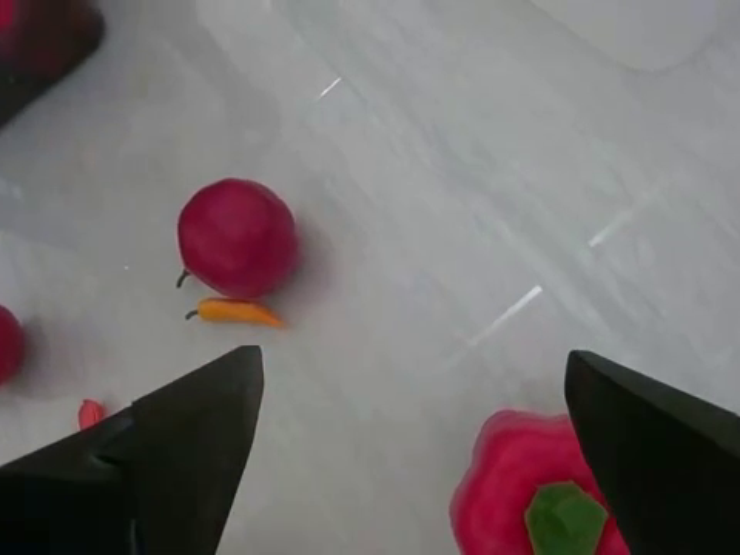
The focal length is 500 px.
### Could you check if the red pepper at x=532, y=486 is closer to the camera than 33 centimetres? Reply YES or NO.
YES

### What depth would a depth sensor at the camera report for pixel x=16, y=389?
about 35.9 centimetres

### What distance separates pixel x=713, y=450 from the camera?
about 6.7 centimetres

